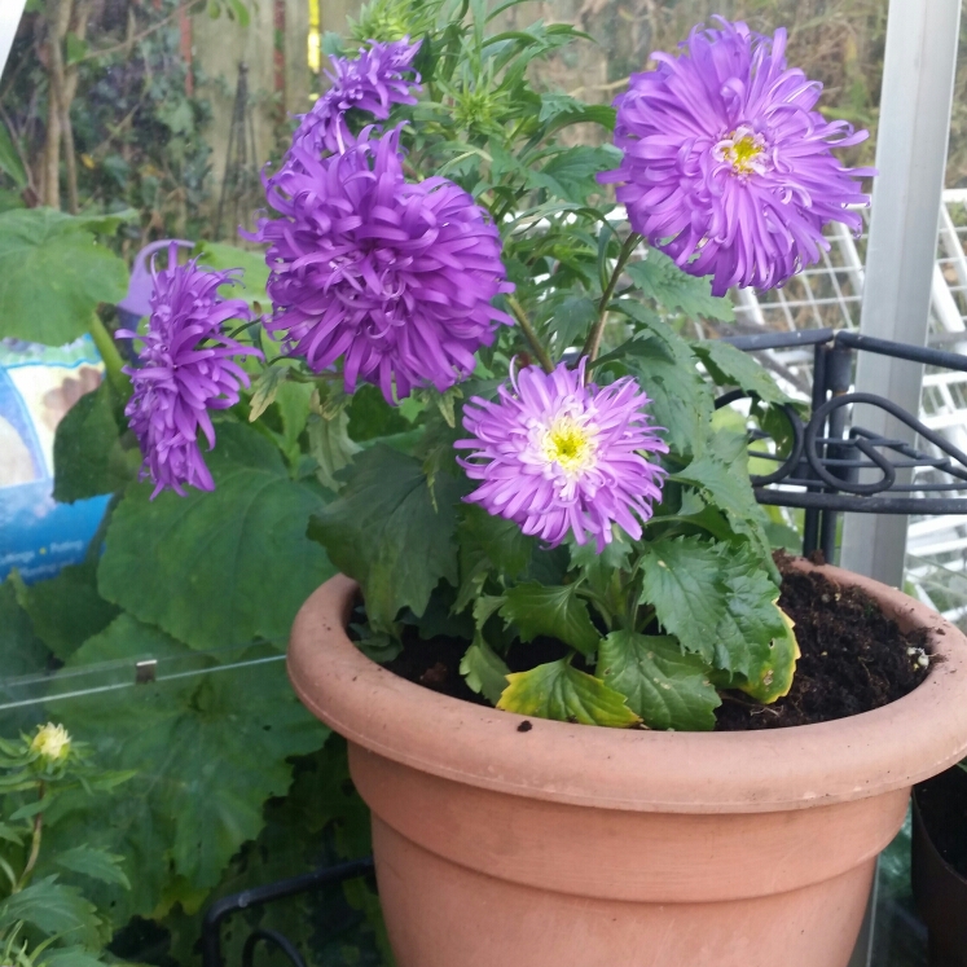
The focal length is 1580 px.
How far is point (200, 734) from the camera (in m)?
0.861
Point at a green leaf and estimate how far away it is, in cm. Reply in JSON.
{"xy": [176, 760], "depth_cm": 85.1}
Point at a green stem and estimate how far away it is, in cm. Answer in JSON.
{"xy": [606, 297], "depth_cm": 63.8}
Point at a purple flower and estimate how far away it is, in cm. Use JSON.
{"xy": [733, 161], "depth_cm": 55.0}
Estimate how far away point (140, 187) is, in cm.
107.0
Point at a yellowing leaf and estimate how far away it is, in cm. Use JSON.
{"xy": [566, 697], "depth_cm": 63.4}
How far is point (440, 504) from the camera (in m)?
0.673
